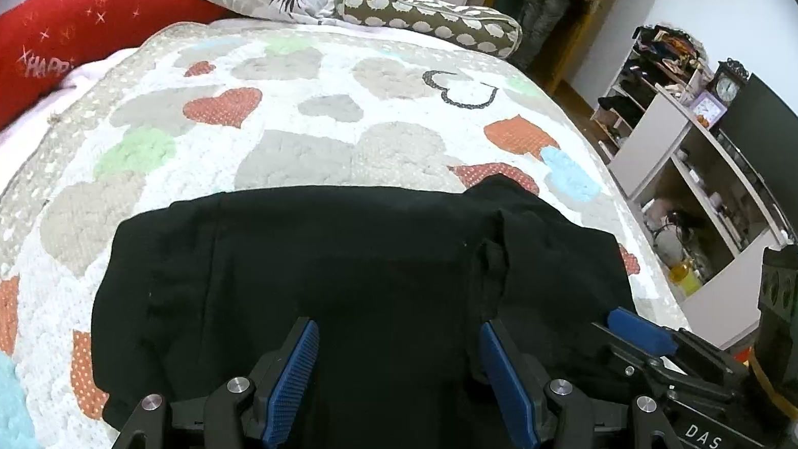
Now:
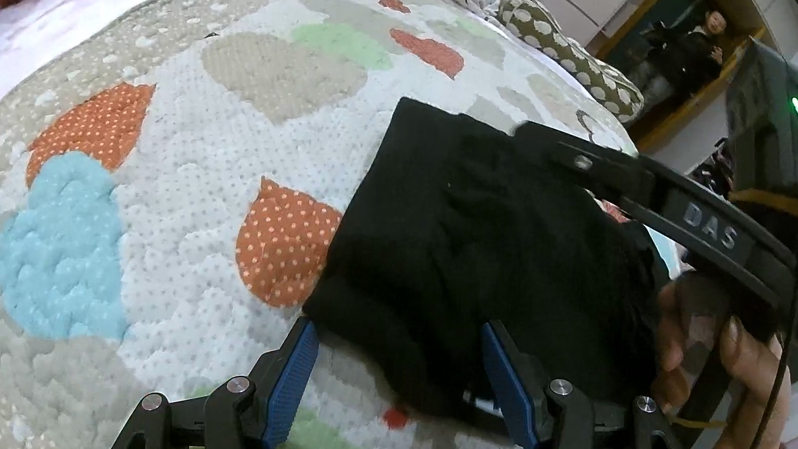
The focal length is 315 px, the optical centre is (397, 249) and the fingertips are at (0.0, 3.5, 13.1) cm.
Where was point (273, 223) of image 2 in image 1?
[83, 363]
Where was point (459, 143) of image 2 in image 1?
[157, 246]
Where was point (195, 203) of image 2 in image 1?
[49, 363]
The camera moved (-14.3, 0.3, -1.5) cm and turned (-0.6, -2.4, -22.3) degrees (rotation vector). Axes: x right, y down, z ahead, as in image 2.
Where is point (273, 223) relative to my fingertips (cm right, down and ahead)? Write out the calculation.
Same point in image 1: (83, 363)
Lens distortion: too large to triangulate
Depth ~ 13.1 cm
Right of the camera ~ -5.5 cm
Down from the camera ~ -1.1 cm
From the fingertips = (right, down, depth) - fingertips = (-5.5, -1.1, 13.1) - (0.0, 3.5, 13.1) = (-5.5, -4.6, 0.0) cm
Between the fingers? no
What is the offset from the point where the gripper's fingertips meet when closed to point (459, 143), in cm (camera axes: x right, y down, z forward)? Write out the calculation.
Same point in image 1: (157, 246)
Lens distortion: too large to triangulate
Depth ~ 15.1 cm
Right of the camera ~ 3.1 cm
Down from the camera ~ -5.4 cm
From the fingertips = (right, down, depth) - fingertips = (3.1, -5.4, 15.1) - (0.0, 3.5, 13.1) = (3.1, -8.9, 2.0) cm
Between the fingers? no
